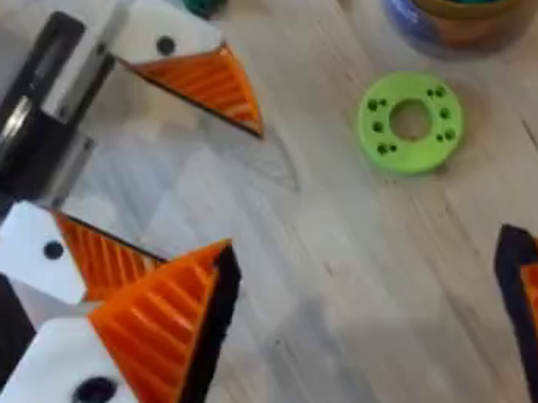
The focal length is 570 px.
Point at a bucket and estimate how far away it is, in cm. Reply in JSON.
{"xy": [436, 22], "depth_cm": 42.5}
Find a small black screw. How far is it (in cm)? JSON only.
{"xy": [96, 391], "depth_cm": 14.2}
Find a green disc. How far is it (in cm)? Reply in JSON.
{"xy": [405, 157], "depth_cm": 49.0}
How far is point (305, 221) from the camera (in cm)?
50.0
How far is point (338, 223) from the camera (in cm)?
50.1
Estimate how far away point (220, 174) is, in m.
0.501
